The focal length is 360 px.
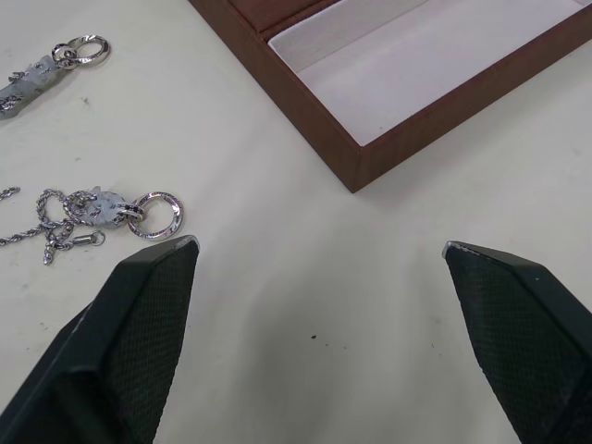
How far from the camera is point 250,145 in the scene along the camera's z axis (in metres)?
0.151

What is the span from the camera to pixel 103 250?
0.135 m

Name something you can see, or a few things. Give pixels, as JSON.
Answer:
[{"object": "chain", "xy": [103, 208]}]

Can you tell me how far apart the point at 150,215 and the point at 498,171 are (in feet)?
0.451

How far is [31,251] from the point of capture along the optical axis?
13.6 cm

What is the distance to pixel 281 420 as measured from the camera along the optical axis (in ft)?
0.361

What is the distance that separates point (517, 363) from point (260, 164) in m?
0.109

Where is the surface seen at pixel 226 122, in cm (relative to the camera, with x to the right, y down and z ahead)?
(-3.0, -4.2, 15.6)

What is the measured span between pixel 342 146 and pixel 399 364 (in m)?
0.074

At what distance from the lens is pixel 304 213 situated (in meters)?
0.138

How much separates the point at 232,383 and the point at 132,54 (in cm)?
15.8

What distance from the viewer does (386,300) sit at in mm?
124

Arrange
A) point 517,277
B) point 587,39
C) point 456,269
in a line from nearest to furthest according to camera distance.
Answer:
point 517,277
point 456,269
point 587,39

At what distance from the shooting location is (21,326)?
0.411 feet

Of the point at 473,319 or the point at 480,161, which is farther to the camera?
the point at 480,161

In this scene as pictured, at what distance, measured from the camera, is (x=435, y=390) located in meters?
0.108

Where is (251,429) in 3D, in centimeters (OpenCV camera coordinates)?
(-1.3, 6.4, 10.9)

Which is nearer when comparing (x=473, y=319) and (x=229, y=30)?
(x=473, y=319)
